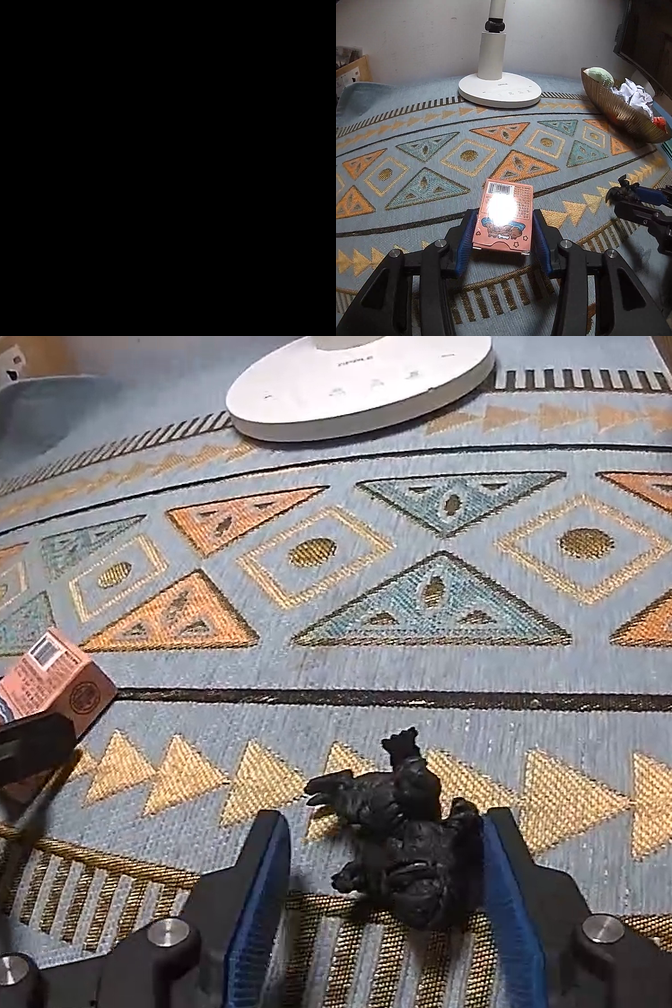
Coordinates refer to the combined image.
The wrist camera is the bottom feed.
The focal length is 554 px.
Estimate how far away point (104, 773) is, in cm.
16.4
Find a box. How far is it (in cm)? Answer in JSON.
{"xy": [50, 689], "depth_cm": 16.3}
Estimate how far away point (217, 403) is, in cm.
32.7
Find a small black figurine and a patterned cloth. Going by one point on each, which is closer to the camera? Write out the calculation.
Small black figurine: pixel (404, 837), depth ≈ 11.9 cm
Patterned cloth: pixel (462, 604), depth ≈ 17.1 cm
Comparison: 11.9 < 17.1
Closer: small black figurine
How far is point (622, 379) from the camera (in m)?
0.241
